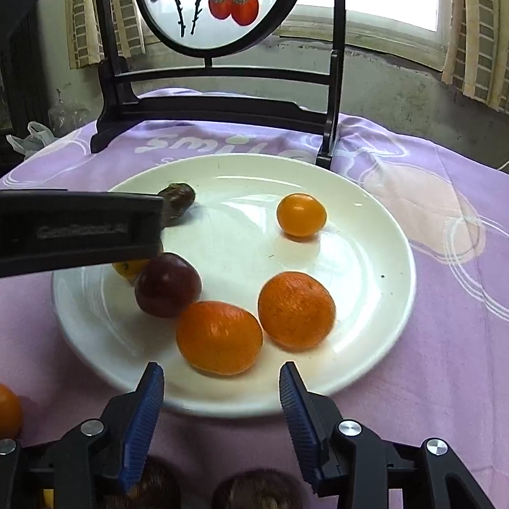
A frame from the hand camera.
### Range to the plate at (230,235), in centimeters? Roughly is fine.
The plate at (230,235) sits about 24cm away.

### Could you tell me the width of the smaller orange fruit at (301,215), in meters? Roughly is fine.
Something like 0.04m.

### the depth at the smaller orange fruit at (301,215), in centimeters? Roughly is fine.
Looks like 22cm.

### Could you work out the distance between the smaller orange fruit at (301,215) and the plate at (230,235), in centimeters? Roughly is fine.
Looks like 6cm.

